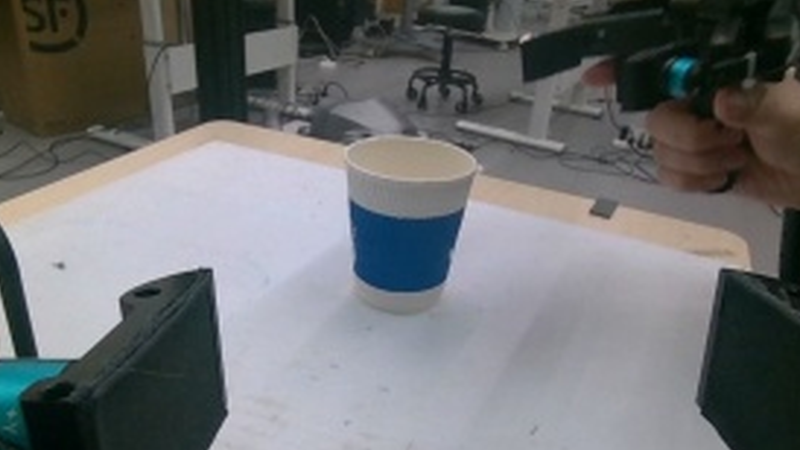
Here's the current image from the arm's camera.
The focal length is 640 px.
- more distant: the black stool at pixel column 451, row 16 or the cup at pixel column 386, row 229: the black stool
